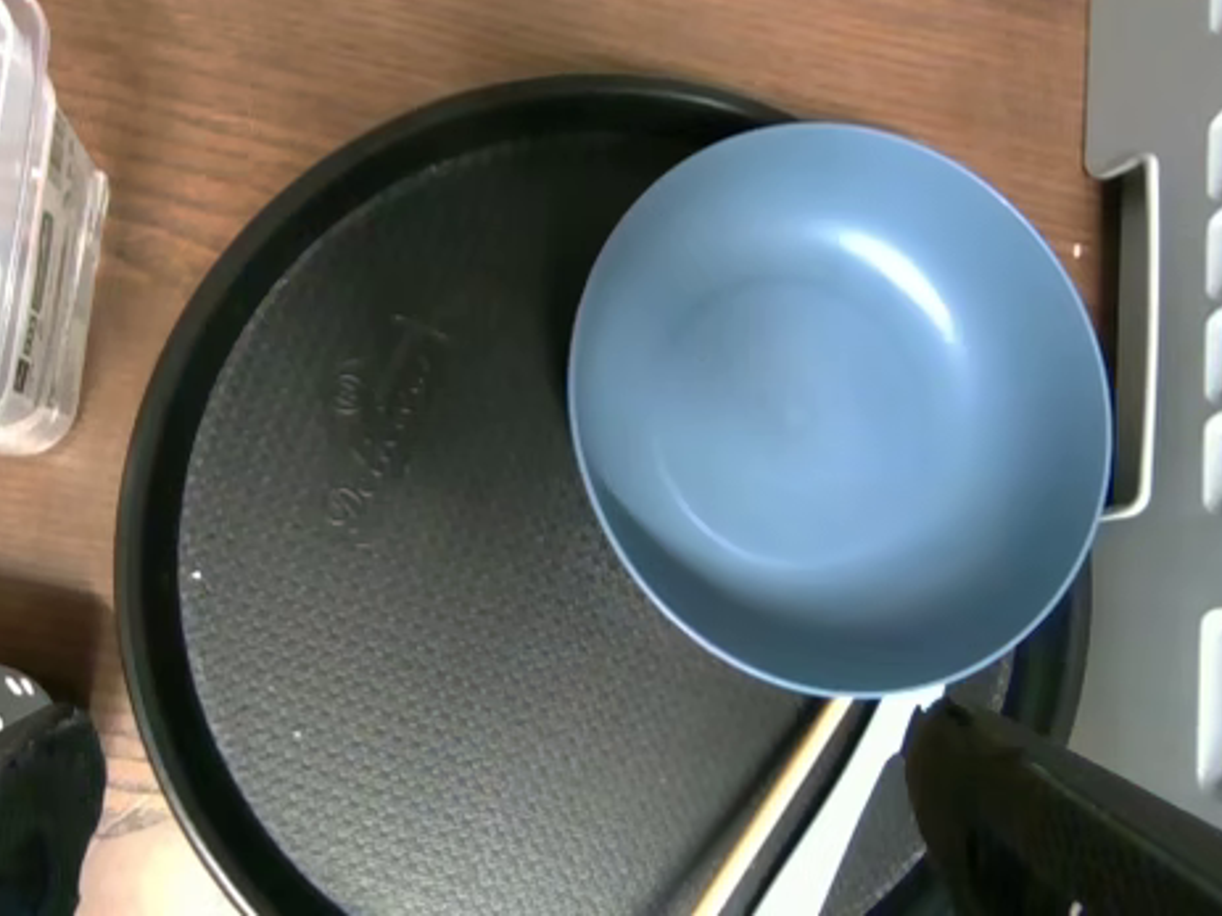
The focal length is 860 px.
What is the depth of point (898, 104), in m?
0.373
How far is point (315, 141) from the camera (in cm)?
33.3
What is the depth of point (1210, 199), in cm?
32.1
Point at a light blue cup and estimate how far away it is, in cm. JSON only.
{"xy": [837, 392], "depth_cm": 34.4}
